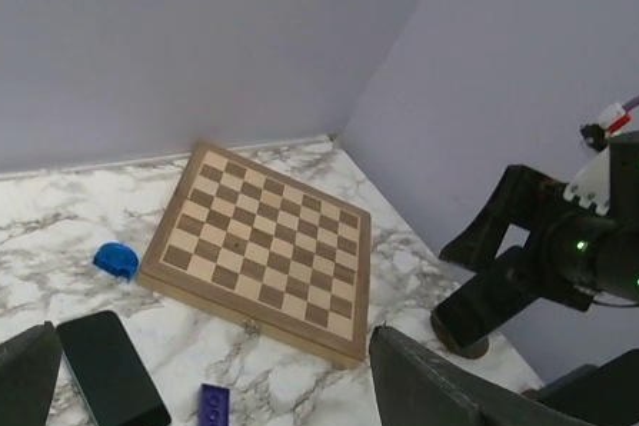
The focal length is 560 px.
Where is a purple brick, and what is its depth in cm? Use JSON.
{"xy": [215, 398], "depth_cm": 58.3}
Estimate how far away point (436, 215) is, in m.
0.93
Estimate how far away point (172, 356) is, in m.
0.61
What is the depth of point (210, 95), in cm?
78.2
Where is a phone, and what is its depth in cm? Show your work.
Position in the image: (129, 413)
Endpoints: (80, 392), (142, 364)
Apparent size = √((142 - 80)² + (392 - 364)²) = 68 px
Physical size ≈ 6.9 cm
Depth = focal length × physical size / apparent size = 560 × 6.9 / 68 = 56.8 cm
